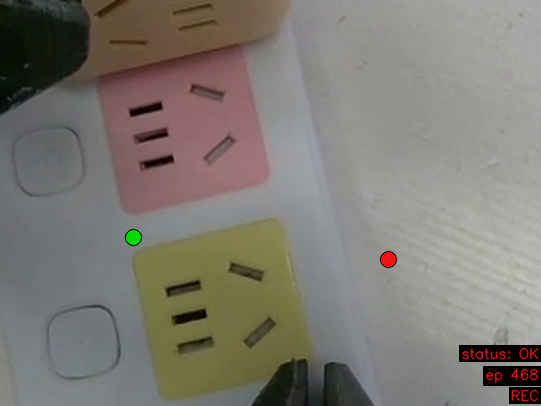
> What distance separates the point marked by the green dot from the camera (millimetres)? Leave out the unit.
158
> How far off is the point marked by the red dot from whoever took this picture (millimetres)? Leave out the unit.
181
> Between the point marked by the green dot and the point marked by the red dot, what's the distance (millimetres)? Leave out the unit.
64
